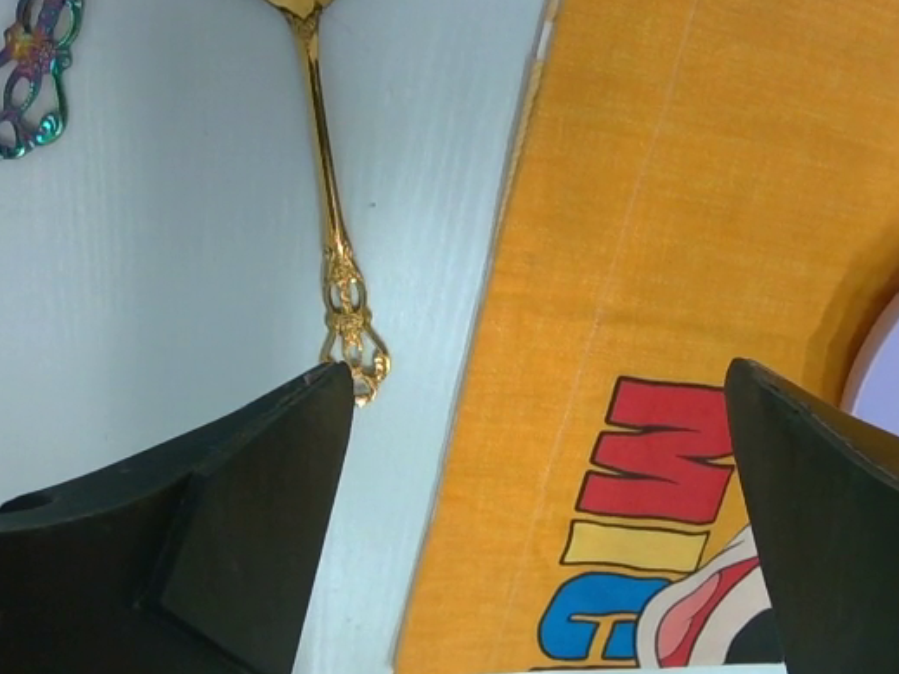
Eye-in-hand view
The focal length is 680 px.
So in this frame, is the gripper off to the left or the right of the gold spoon located at (321, 137)?
=> right
Is the gripper located right or left of the iridescent utensil handle located at (38, 40) in the camera view?
=> right
In the direction the gripper is pointing, would moving 8.7 in leave the fingertips short of the gold spoon located at (321, 137)? Yes or no?
=> no
